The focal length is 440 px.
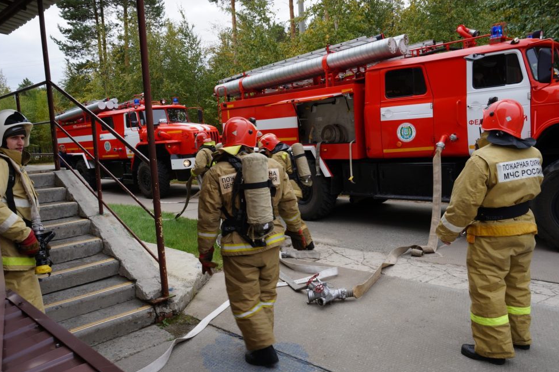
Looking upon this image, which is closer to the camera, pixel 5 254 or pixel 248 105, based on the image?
pixel 5 254

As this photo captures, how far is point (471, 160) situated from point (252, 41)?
13464mm

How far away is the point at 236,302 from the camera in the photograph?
3011 millimetres

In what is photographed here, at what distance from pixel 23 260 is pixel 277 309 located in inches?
83.2

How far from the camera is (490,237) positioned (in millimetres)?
2909

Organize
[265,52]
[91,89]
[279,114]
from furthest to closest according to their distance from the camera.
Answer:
[91,89]
[265,52]
[279,114]

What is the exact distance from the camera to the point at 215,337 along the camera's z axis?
3.51 metres

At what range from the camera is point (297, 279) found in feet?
15.7

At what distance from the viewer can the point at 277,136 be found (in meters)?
8.02

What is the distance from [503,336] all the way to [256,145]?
4093mm

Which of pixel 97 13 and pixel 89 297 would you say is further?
pixel 97 13

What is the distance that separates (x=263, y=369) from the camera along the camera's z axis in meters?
3.03

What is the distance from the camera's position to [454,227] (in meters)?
2.97

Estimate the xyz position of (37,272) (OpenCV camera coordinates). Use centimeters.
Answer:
(-155, 56, 283)

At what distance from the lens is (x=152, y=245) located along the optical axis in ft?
17.6

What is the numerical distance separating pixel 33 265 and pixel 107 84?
765 inches

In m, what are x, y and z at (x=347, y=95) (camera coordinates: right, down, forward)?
(1.07, -1.42, 6.89)

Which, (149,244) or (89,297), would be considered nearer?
(89,297)

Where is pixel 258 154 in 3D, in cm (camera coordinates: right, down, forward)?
(-15, -22, 300)

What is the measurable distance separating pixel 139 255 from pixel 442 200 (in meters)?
4.13

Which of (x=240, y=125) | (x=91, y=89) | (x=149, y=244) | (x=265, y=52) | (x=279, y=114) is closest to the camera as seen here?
(x=240, y=125)

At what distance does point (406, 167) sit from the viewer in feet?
21.5

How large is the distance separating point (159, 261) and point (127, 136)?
29.2 ft
